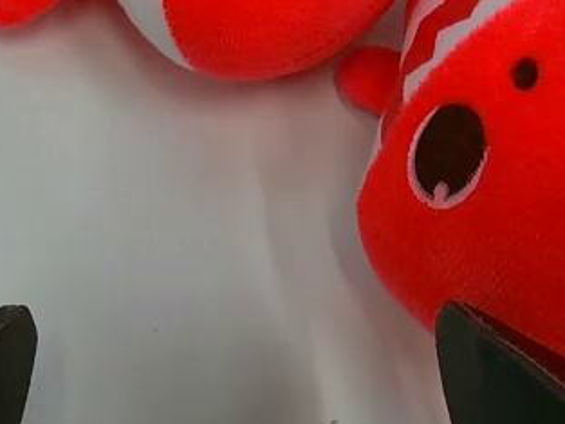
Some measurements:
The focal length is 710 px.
<question>ok so the point at 544,271 and the point at 213,383, which one is further away from the camera in this shot</question>
<answer>The point at 213,383</answer>
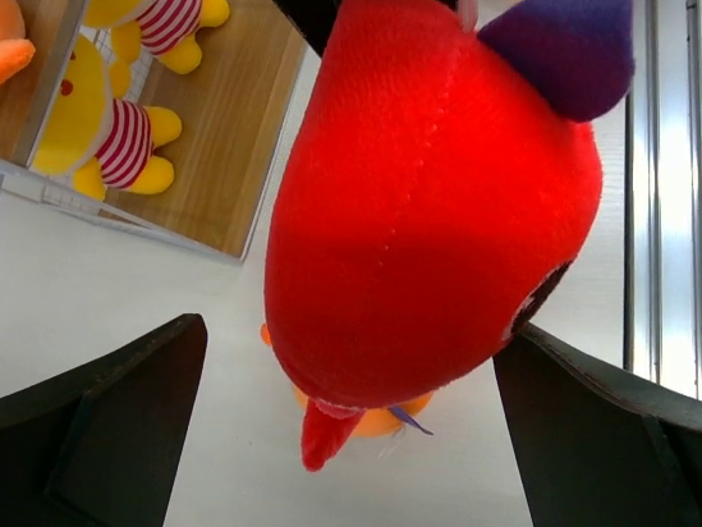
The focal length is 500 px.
<question>ok so the point at 128,253 and the point at 498,72, which one is further away from the camera in this shot</question>
<answer>The point at 128,253</answer>
